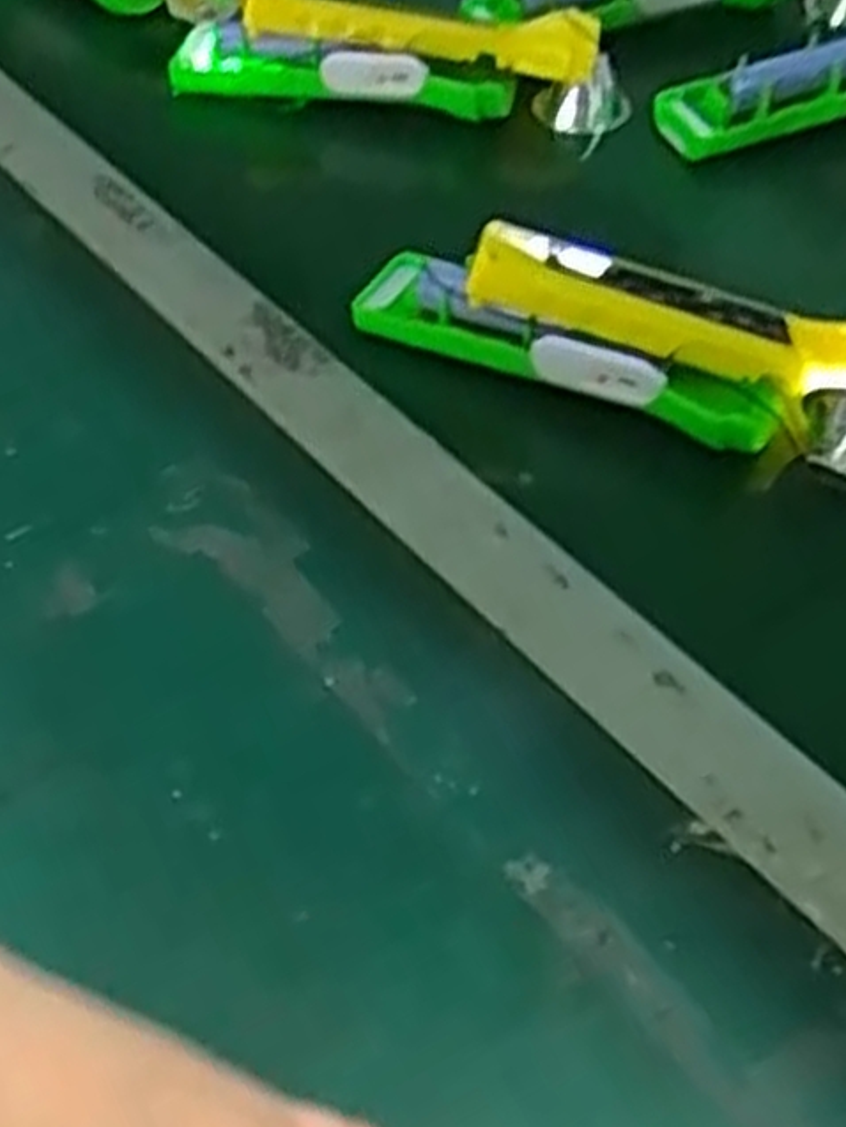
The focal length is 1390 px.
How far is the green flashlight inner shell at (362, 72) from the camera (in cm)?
65.9
